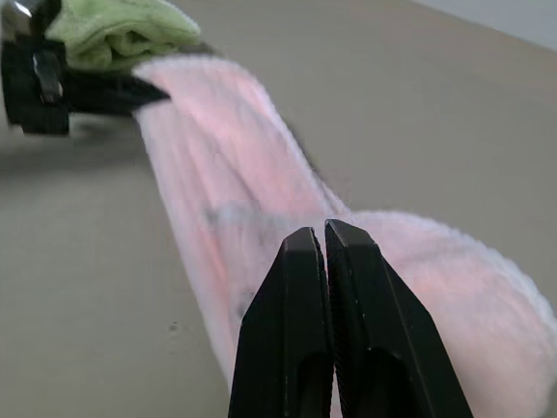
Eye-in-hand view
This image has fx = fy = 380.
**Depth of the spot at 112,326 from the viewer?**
19.5cm

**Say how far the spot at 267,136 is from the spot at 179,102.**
8.0cm

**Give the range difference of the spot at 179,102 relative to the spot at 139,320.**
9.9cm

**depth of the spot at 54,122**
26.8cm

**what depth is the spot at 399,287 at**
7.0cm

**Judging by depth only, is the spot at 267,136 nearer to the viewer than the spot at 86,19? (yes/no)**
yes

